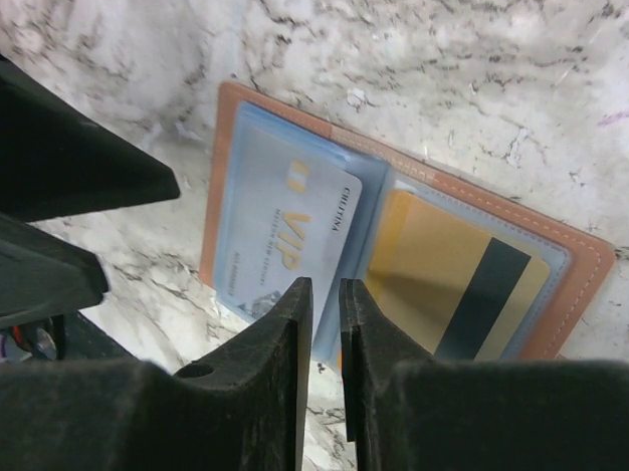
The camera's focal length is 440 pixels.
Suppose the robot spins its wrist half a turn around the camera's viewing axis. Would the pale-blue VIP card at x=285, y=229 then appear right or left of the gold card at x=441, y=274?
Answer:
right
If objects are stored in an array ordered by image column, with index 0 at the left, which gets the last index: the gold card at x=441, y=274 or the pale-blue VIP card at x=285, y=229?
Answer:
the gold card
